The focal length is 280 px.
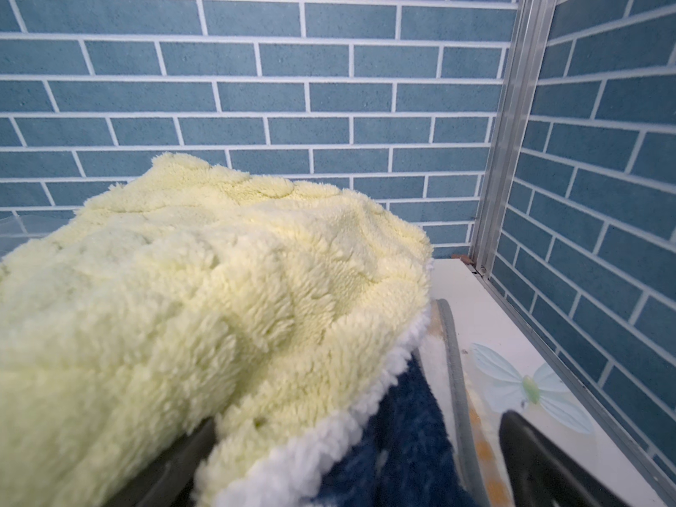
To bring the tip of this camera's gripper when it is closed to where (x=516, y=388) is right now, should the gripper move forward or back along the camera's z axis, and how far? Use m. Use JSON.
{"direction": "forward", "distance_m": 0.175}

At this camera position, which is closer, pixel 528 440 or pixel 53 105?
pixel 528 440

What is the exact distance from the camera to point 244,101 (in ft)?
1.359

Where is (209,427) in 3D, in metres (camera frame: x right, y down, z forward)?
(-0.036, 0.045, 0.080)

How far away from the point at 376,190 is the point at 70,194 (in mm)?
480

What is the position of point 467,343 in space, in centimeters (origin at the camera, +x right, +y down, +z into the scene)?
(15.2, 9.8, 32.4)

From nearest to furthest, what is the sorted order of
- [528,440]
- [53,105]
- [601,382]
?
[528,440] < [601,382] < [53,105]

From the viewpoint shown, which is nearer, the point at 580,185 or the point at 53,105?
the point at 580,185

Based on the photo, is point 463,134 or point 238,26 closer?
point 238,26

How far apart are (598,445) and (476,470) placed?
113 millimetres

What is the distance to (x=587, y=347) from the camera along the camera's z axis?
0.322 metres

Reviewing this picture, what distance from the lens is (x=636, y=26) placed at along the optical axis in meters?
0.268

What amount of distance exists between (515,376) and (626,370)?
0.377 feet

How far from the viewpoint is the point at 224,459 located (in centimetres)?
7.7

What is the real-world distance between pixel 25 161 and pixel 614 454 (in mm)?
763

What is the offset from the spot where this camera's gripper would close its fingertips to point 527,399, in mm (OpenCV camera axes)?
(176, 76, 165)

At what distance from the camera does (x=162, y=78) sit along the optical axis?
0.400 metres

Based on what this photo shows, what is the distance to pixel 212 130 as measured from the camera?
429mm

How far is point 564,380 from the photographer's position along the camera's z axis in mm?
275

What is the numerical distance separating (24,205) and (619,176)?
0.797 meters

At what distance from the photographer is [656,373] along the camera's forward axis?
248 millimetres

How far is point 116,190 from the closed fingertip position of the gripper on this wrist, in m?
0.203

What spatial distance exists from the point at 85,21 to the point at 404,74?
409mm

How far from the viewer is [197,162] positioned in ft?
0.721

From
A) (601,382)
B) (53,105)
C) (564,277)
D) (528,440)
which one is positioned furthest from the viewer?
(53,105)

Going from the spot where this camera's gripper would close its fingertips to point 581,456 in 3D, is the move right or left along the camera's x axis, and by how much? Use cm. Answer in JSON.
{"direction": "right", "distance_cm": 18.8}

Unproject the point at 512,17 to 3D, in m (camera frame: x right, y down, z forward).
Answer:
(0.240, -0.302, 0.389)
